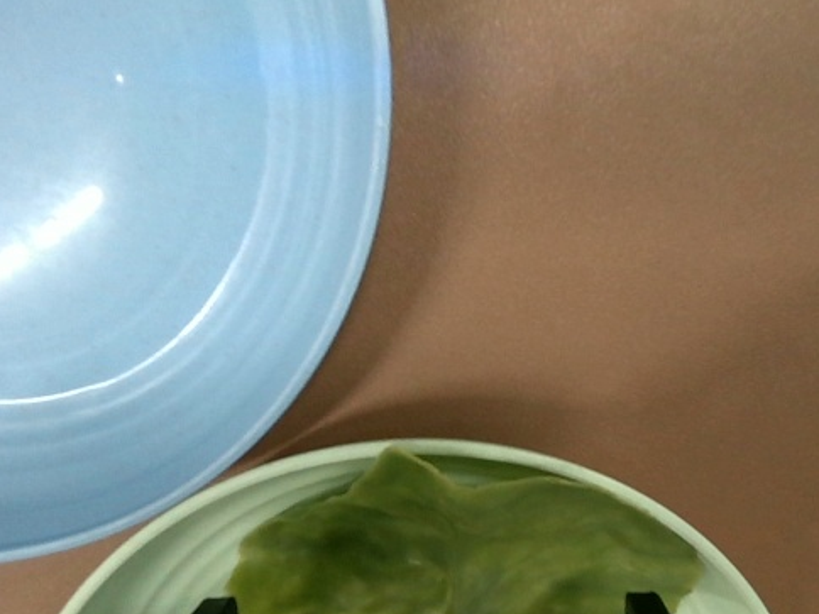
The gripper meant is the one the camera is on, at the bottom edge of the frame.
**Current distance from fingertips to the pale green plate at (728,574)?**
About 0.071 m

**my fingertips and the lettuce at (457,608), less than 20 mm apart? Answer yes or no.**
Yes

